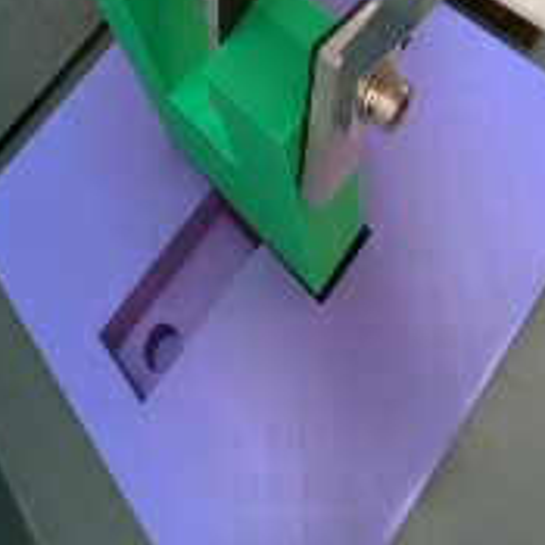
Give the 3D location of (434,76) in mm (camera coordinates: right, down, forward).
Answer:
(78, -71, 234)

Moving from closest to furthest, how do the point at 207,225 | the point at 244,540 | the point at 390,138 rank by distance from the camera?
the point at 244,540, the point at 390,138, the point at 207,225

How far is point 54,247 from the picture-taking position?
0.778ft

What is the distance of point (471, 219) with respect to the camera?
8.33 inches

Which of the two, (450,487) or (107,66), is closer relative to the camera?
(450,487)

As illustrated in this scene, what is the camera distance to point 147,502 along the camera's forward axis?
19.8cm

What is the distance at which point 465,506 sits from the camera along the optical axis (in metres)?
0.231

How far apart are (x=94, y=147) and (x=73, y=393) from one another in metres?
0.097

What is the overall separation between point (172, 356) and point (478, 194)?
15.5 centimetres

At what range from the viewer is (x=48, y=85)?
340 mm

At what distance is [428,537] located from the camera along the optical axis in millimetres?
230

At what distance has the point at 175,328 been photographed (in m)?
0.239

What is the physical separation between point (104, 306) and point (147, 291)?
0.022 m

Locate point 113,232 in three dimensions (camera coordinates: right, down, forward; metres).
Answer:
(-0.078, -0.015, 0.235)

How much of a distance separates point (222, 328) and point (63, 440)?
117 millimetres

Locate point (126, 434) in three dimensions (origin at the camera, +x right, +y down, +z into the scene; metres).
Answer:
(-0.062, 0.051, 0.207)

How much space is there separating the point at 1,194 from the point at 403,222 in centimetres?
20.4

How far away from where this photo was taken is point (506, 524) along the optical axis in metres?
0.227

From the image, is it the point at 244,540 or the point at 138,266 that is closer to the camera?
the point at 244,540

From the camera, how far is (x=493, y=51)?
0.232 meters

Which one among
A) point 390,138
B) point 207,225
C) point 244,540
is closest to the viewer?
point 244,540

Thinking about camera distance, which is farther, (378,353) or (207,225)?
(207,225)

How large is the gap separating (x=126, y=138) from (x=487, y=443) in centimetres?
21.0
